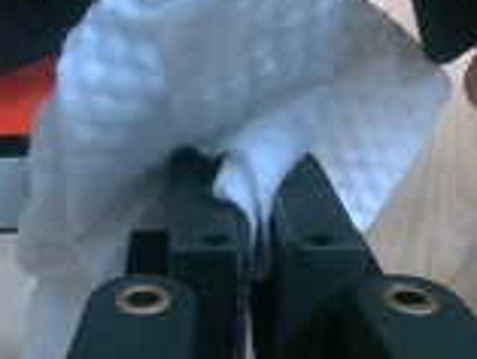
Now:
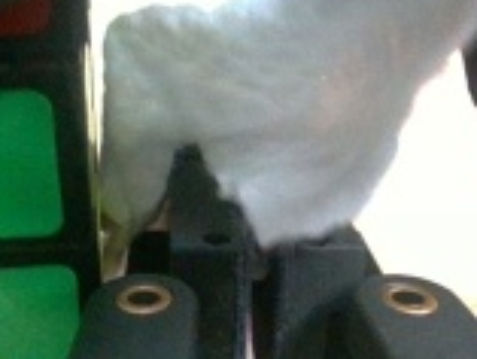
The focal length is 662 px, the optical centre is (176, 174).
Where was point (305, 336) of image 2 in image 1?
on the gripper
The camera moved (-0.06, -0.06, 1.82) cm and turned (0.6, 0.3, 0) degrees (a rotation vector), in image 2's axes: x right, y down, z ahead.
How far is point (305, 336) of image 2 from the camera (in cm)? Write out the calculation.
Same point in image 1: it moves with the camera, so can't triangulate
Depth ≈ 9.2 cm
